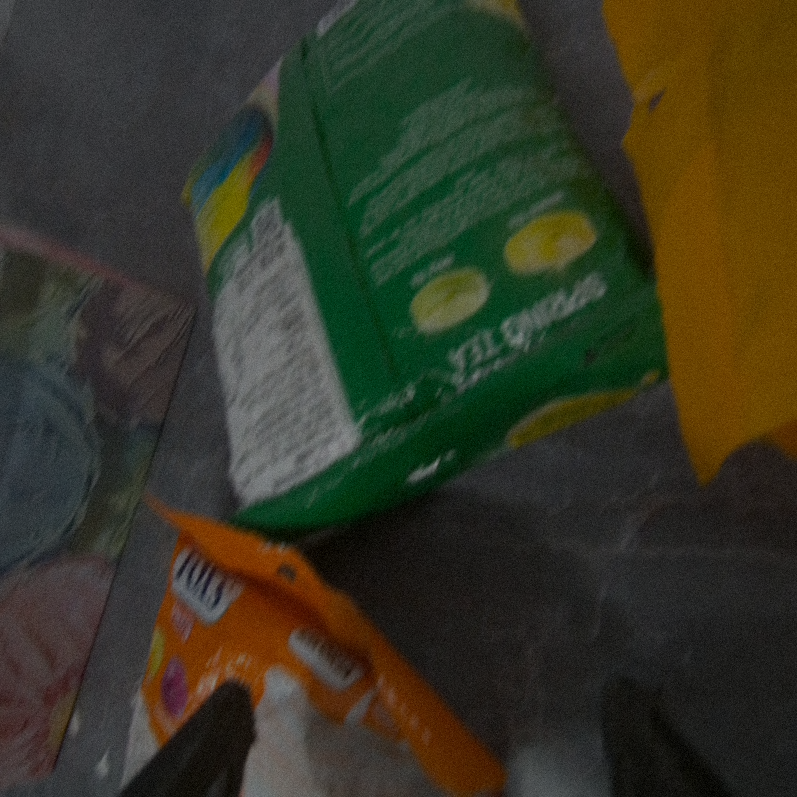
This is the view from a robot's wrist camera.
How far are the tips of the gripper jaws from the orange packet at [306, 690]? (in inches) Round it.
Around 1 inch

